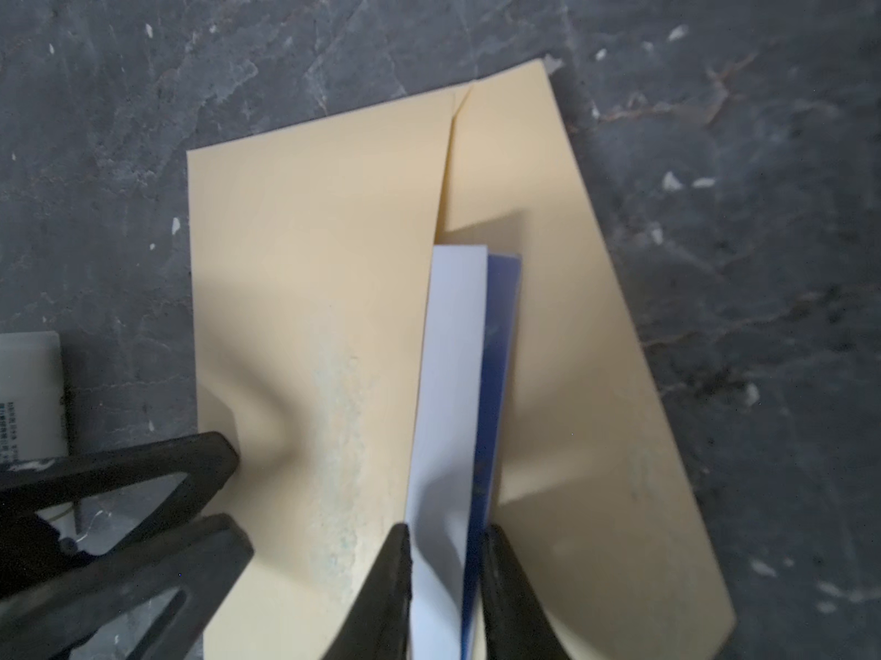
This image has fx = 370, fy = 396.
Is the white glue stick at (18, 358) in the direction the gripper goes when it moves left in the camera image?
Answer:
yes
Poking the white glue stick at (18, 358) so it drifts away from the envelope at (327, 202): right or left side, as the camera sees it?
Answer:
right
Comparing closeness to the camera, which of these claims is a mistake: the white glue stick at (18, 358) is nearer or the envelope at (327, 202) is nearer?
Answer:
the white glue stick is nearer
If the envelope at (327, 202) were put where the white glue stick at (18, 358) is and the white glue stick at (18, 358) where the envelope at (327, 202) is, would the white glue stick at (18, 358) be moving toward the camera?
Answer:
yes
